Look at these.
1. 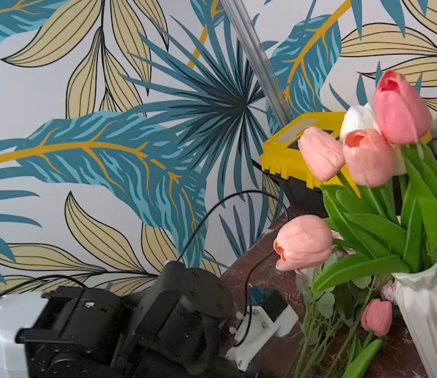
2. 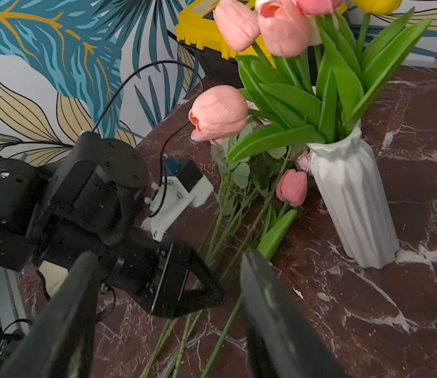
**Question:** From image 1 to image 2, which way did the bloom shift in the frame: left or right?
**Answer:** left

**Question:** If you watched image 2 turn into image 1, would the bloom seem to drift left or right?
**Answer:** right

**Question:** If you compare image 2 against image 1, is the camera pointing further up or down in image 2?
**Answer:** down

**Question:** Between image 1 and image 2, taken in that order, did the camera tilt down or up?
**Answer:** down

